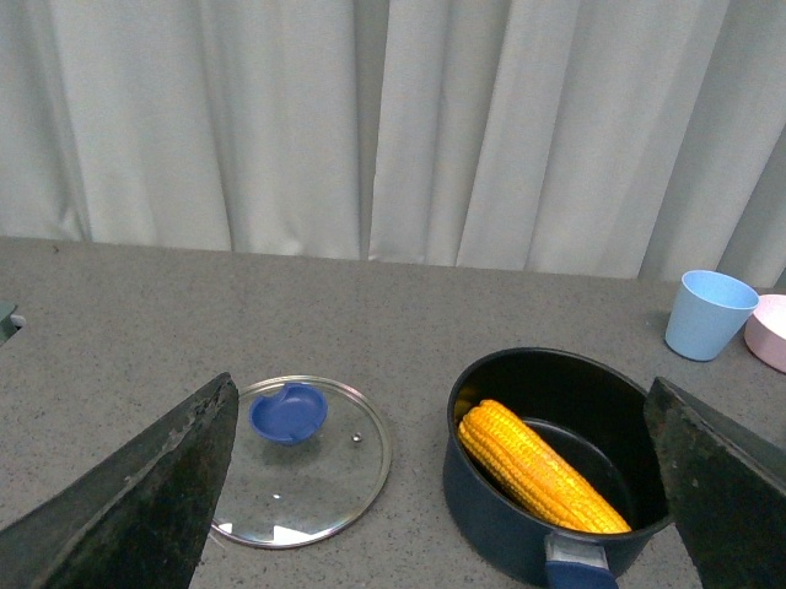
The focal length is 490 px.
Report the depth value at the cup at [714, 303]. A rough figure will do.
About 51 cm
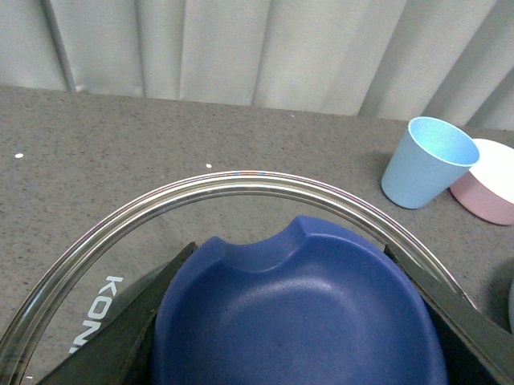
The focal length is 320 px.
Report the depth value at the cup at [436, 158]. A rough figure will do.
About 30 cm
